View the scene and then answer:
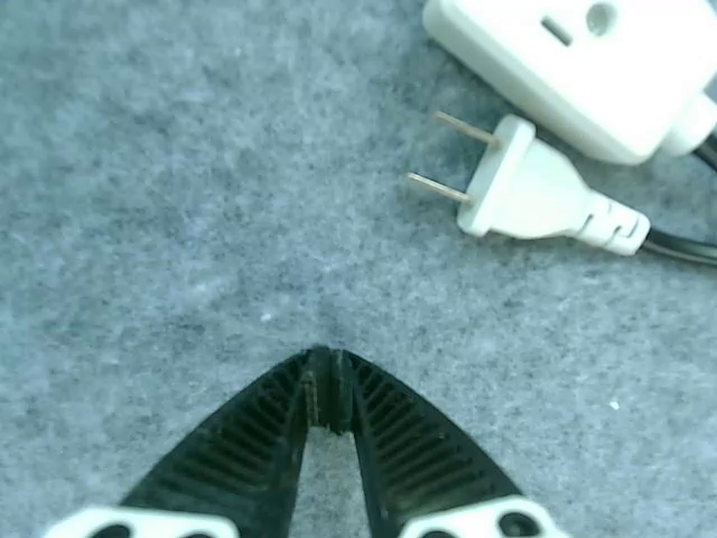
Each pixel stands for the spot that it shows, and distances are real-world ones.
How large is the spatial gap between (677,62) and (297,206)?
0.076 metres

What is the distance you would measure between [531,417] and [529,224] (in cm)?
5.2

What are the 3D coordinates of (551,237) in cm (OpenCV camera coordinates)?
(4.1, -0.7, 11.5)

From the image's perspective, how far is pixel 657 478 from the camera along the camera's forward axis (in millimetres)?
130

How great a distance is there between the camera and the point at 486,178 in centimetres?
10.1

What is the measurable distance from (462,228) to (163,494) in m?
0.073

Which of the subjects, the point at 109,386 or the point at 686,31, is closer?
the point at 686,31

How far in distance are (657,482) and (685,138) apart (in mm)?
88

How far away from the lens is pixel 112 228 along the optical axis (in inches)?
4.37

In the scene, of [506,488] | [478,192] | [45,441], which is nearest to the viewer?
[506,488]

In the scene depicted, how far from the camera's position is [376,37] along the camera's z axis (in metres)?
0.103

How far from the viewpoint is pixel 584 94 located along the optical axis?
0.289 ft

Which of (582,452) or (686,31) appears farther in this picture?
(582,452)

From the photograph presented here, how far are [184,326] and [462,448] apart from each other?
68mm

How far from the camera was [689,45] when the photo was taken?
0.287 ft

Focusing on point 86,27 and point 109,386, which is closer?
point 86,27

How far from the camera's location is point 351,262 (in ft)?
0.375

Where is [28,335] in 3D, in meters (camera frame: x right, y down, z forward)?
(-0.080, 0.015, 0.118)

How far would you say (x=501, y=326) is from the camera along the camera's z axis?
0.393ft

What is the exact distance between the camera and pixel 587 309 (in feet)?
0.391

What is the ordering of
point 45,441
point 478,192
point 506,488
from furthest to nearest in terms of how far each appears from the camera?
point 45,441 → point 478,192 → point 506,488

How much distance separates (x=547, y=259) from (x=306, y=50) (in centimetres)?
6.9

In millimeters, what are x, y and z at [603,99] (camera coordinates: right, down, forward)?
(40, -30, 89)
